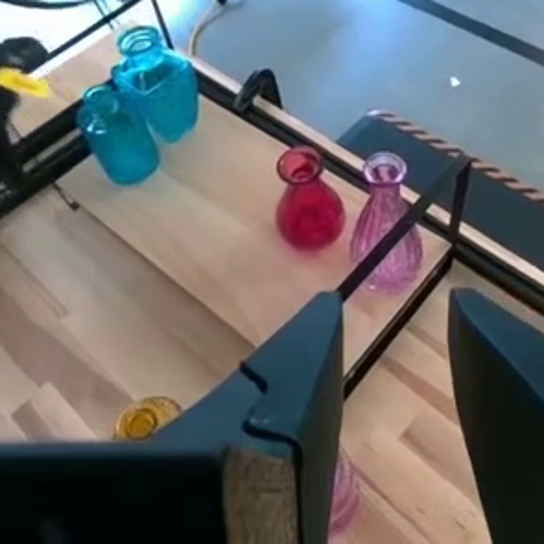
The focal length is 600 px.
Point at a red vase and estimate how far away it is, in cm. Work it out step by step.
Position in the image: (310, 212)
Edges: (281, 198), (338, 198)
Span in the image = 338 - 281 = 57 px
True span: about 5.4 cm
Depth = focal length * true span / span in the image = 600 * 5.4 / 57 = 56.8 cm
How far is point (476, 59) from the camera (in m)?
2.095
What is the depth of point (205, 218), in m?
0.631
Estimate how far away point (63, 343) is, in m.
0.604
